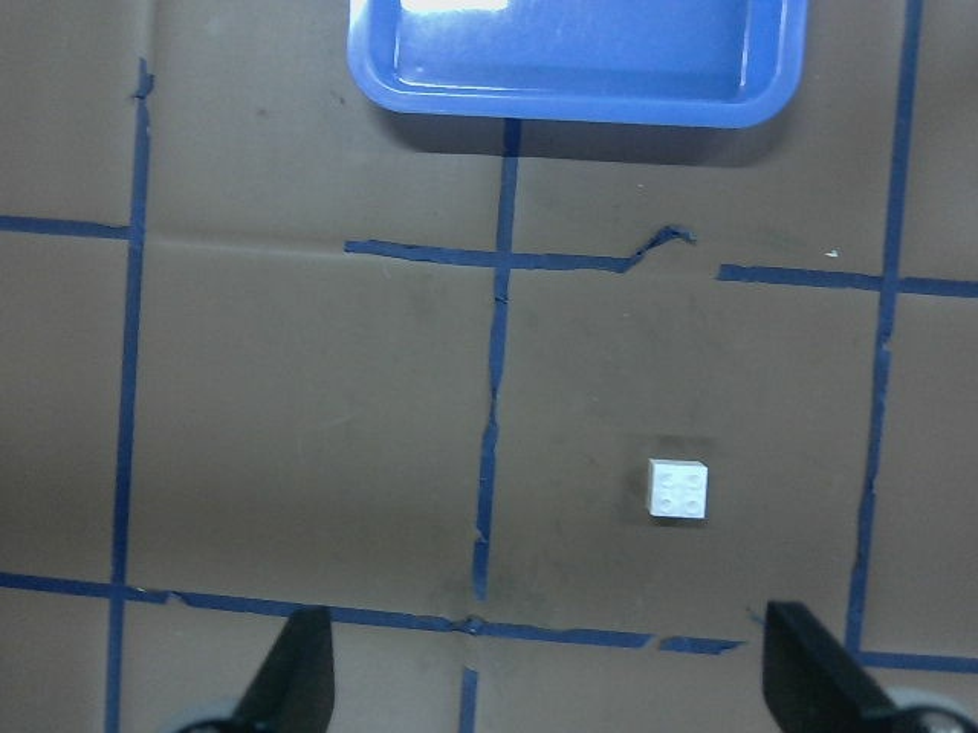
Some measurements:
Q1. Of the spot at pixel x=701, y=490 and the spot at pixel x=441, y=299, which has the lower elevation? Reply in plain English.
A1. It's the spot at pixel x=441, y=299.

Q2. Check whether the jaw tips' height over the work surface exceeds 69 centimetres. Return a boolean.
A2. False.

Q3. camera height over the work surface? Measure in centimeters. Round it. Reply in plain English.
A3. It's 45 centimetres up.

